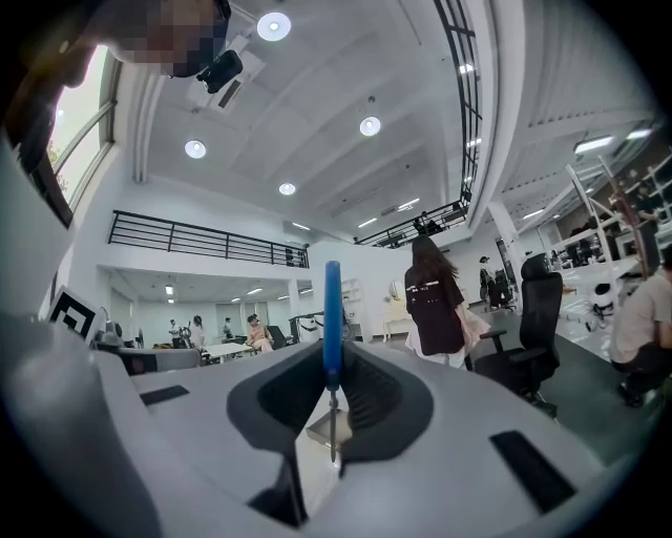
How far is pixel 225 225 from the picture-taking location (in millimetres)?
3976

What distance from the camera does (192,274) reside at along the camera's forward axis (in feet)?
9.330

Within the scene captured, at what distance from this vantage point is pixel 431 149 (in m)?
4.145

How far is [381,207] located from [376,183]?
1.680m

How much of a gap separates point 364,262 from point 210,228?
4.476 m

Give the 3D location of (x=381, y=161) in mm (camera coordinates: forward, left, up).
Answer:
(4856, -1559, 3621)

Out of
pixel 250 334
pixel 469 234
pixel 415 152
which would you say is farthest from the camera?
pixel 415 152

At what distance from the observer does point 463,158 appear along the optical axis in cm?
254.2

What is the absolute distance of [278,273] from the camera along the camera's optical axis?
472.7 centimetres

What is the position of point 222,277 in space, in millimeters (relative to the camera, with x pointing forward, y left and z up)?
(3513, 2964, -355)

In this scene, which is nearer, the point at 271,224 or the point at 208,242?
the point at 208,242

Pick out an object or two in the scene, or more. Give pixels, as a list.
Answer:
- scissors [332, 315]
- box [320, 429]

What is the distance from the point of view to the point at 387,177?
18.247 feet

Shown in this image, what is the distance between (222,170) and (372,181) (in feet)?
17.624

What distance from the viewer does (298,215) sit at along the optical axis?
619.5 centimetres

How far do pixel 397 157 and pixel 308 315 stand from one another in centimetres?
599.1

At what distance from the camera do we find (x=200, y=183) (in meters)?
3.383

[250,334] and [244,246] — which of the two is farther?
[244,246]
